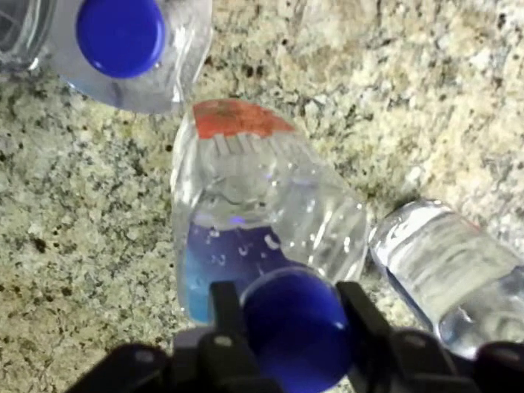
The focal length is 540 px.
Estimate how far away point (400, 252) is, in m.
0.353
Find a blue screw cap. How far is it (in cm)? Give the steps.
Position in the image: (121, 24)
Opposite edges: (77, 39), (164, 39)
Span in the image = 164 - 77 = 87 px
Physical span ≈ 2.9 cm
Distance from the camera = focal length * physical span / span in the image = 540 * 2.9 / 87 = 18.0 cm
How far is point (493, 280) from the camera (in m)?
0.278
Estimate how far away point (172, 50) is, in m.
0.215
